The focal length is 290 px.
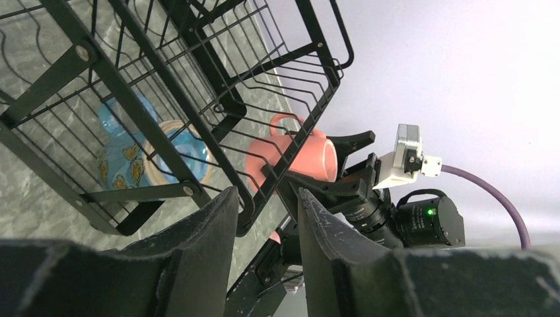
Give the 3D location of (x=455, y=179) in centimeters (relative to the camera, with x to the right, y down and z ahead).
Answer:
(41.9, 4.7, 67.4)

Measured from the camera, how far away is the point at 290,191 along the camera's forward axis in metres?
0.35

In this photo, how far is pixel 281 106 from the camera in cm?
70.6

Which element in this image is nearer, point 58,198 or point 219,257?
point 219,257

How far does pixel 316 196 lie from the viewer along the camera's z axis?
328 mm

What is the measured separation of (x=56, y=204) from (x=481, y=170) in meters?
0.78

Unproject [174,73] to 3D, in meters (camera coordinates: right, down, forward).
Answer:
(-0.171, -0.142, 0.464)

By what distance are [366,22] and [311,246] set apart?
61.7 cm

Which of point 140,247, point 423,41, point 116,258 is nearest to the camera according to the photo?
point 116,258

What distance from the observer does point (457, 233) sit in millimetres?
330

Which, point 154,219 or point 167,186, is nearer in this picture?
point 167,186

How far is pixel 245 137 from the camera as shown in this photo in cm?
58.7

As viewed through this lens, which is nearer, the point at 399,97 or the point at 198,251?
the point at 198,251

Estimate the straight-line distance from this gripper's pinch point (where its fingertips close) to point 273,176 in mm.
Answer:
166

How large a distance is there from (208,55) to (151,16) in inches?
4.26

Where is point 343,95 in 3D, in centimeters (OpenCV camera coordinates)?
(15.7, -16.0, 70.2)

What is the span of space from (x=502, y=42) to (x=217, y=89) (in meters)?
0.53

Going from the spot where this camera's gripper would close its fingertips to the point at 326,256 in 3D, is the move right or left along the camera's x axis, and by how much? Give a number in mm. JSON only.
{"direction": "right", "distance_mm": 18}

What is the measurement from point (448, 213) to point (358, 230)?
11.0 cm

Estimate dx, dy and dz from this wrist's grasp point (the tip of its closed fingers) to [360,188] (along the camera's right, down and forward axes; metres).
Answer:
(0.091, 0.012, 0.150)

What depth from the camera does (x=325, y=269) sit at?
75 mm

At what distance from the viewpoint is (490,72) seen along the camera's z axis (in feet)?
1.77

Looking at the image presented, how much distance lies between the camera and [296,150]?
13.37 inches

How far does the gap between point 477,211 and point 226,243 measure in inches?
30.28

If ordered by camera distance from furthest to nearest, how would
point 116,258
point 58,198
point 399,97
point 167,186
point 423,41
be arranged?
point 399,97, point 423,41, point 58,198, point 167,186, point 116,258

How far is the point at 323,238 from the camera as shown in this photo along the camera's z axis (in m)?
0.08

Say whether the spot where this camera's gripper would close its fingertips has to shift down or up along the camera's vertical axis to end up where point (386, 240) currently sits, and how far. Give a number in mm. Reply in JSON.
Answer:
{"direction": "down", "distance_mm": 85}
